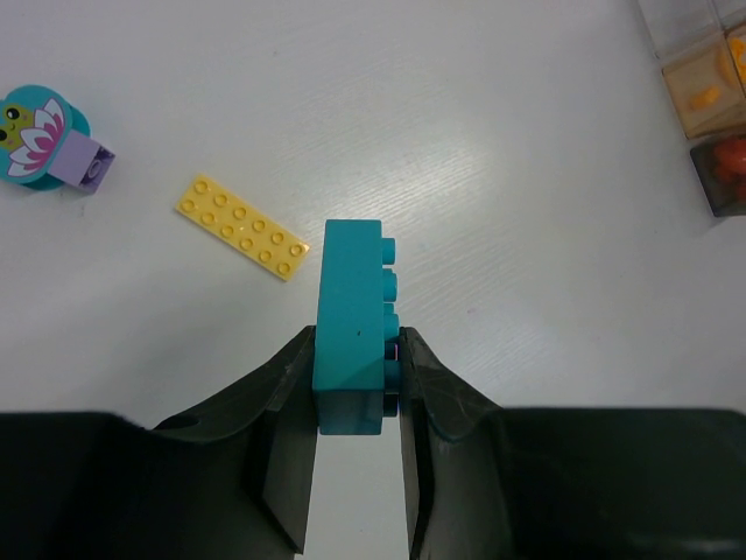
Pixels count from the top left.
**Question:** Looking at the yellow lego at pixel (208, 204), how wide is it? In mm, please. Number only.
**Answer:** 31

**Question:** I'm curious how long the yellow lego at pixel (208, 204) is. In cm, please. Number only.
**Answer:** 9.5

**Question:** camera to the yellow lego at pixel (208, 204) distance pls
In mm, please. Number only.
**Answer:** 325

